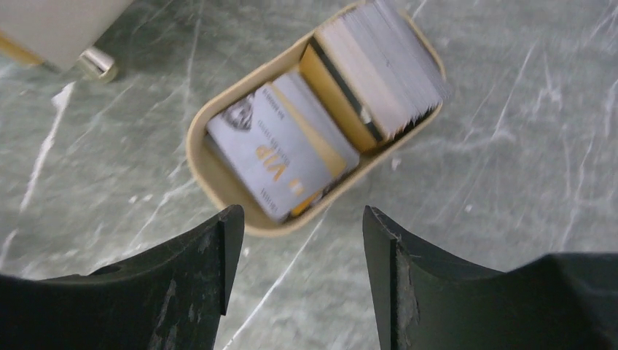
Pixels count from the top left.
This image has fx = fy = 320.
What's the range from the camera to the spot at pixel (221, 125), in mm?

About 224 millimetres from the camera.

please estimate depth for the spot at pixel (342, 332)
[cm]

Roughly 25.1 centimetres.

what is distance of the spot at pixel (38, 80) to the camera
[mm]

Somewhere near 232 millimetres.

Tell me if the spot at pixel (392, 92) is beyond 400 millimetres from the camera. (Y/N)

N

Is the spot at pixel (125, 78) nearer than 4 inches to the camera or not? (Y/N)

N

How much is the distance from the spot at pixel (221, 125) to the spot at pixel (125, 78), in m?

~0.090 metres

